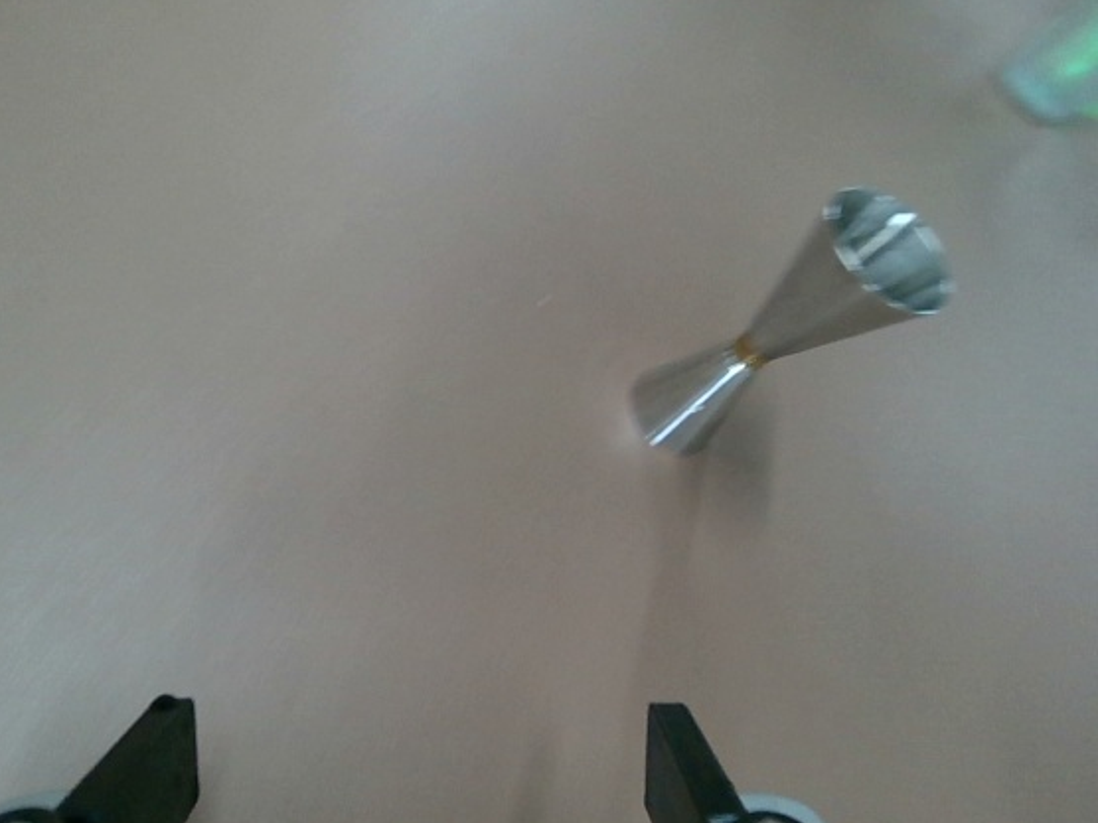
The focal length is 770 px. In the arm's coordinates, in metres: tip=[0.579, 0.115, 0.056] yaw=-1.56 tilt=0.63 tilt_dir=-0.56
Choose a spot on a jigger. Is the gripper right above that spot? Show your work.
Jigger: at (903, 285)
Going straight down, the gripper lands at: (357, 732)
Gap right in the image ≈ 0.149 m
Gap up in the image ≈ 0.127 m
Image right, in the arm's axes = (cos(yaw), sin(yaw)) = (cos(-1.56), sin(-1.56)) = (0.011, -1.000)
Image up, in the arm's axes = (-sin(yaw), cos(yaw)) = (1.000, 0.011)
Move = gap right · image right + gap up · image up = 0.149 · (0.011, -1.000) + 0.127 · (1.000, 0.011) = (0.129, -0.148) m
New position = tip + move = (0.579, 0.115) + (0.129, -0.148) = (0.708, -0.033) m
Distance to move = √(0.129² + (-0.148)²) = 0.196 m
Lined up (within 0.02 m)? 0.196 ≥ 0.02, so no
